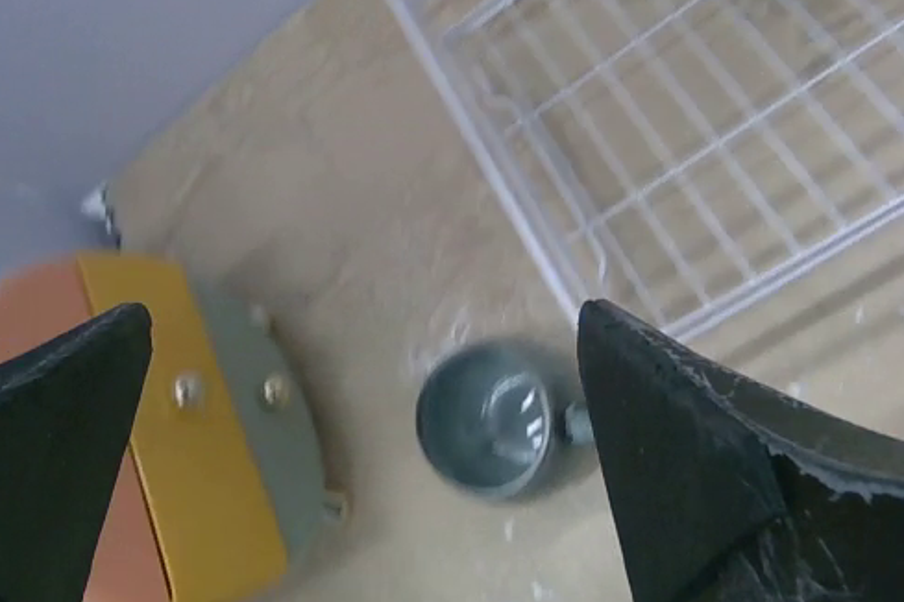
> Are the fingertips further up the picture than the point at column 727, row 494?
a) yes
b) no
a
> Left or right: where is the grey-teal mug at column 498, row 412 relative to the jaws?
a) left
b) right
b
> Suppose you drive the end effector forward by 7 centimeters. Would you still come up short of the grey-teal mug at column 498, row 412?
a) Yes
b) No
a
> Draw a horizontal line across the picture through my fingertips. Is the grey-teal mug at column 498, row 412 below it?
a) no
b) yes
b
